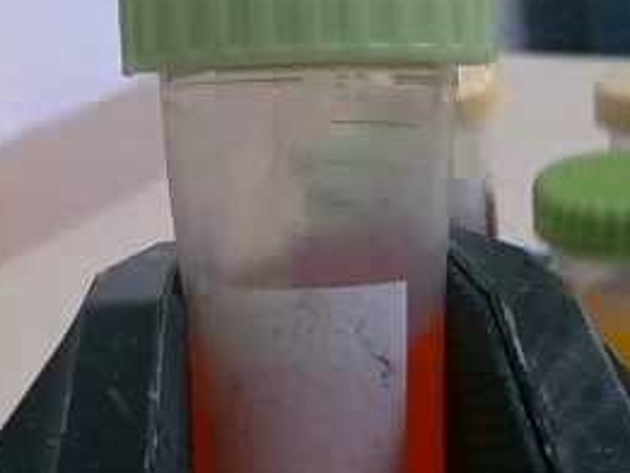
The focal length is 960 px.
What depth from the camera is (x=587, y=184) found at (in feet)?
0.686

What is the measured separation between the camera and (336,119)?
0.245 ft

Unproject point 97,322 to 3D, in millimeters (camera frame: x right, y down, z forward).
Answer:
(-18, 7, 78)

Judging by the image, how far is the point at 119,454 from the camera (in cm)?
6.4

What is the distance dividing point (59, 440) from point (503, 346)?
34 millimetres

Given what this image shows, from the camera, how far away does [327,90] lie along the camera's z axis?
74 millimetres

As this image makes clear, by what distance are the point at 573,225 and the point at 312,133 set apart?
5.44 inches

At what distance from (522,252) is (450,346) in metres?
0.011

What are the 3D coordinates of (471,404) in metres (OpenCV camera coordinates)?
(0.013, 0.014, 0.080)

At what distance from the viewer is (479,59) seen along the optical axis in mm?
78

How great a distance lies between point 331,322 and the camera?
0.079 meters

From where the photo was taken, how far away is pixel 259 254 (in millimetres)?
78

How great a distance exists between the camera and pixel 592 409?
0.069 m

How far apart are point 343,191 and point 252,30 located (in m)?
0.015

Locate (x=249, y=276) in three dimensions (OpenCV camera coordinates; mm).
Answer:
(-5, 3, 79)

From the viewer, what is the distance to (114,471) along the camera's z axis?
0.063 m
